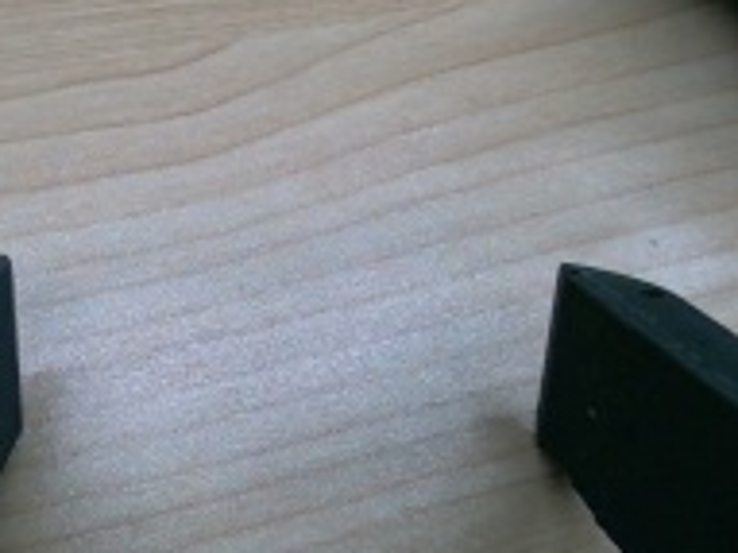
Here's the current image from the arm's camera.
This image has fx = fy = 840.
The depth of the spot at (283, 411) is 11 centimetres.
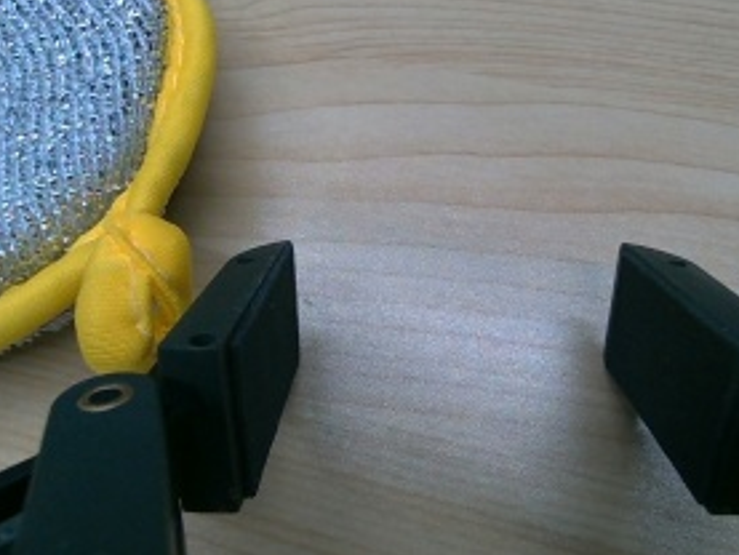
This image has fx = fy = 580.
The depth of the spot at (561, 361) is 11 centimetres.
